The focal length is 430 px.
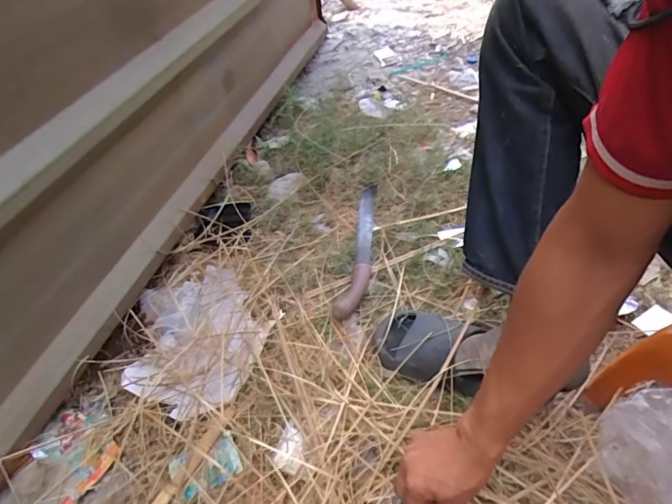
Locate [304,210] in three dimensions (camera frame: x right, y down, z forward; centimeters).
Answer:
(-7.1, -9.6, 97.1)

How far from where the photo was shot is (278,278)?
2.599 ft

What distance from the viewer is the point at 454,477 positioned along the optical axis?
47.3 centimetres

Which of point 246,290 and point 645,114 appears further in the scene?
point 246,290

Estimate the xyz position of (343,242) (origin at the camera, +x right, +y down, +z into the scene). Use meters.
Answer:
(0.015, -0.019, 0.888)

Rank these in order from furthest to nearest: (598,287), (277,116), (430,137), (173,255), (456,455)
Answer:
1. (277,116)
2. (430,137)
3. (173,255)
4. (456,455)
5. (598,287)

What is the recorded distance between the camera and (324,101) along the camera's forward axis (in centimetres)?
129.1

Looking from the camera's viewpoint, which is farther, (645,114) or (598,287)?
(598,287)

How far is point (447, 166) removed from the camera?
3.344 ft

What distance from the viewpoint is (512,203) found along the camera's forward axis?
559 millimetres

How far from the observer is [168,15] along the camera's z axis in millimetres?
840

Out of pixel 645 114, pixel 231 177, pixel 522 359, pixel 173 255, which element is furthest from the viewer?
pixel 231 177

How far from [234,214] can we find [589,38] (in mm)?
746

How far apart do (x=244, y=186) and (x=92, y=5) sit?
0.44m

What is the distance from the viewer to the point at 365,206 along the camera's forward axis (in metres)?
0.96

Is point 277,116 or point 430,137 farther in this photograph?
point 277,116

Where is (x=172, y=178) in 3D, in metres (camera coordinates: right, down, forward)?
(-0.378, -0.169, 0.983)

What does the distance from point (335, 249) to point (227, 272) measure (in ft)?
0.72

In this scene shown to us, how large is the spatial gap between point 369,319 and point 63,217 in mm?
531

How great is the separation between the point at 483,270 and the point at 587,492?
0.32 m

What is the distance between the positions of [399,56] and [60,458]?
4.808ft

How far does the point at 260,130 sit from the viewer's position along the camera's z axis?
117.7 cm

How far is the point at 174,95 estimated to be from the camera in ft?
2.75
